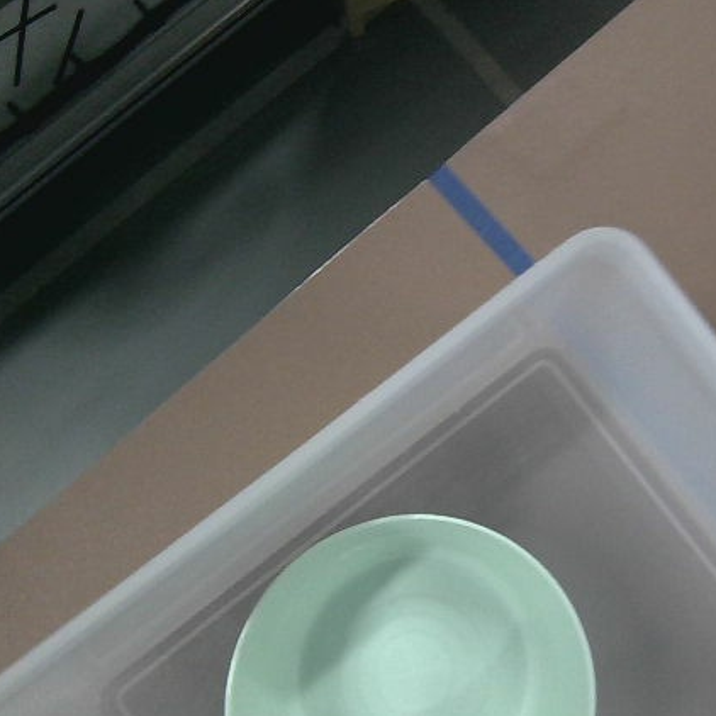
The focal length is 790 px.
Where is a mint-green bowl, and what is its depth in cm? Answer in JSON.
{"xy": [413, 662], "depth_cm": 30.0}
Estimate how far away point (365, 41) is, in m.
1.135
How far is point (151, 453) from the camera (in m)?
0.312
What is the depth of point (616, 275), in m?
0.240
